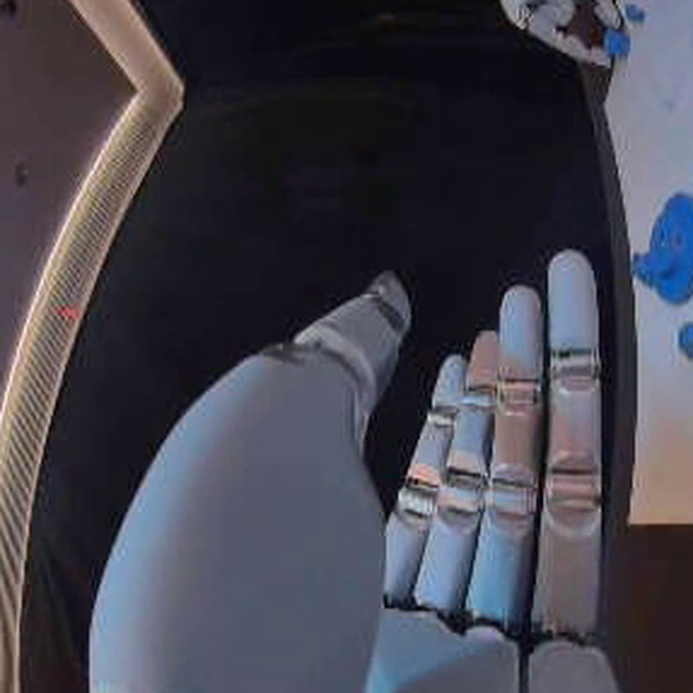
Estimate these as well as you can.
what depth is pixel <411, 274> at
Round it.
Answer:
0.77 metres
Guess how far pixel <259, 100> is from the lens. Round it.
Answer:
1.30 metres
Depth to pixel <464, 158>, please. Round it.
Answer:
0.85 metres
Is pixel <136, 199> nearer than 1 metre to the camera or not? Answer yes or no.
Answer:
No
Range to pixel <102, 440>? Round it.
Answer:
0.87 metres
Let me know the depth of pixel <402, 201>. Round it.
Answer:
0.86 metres
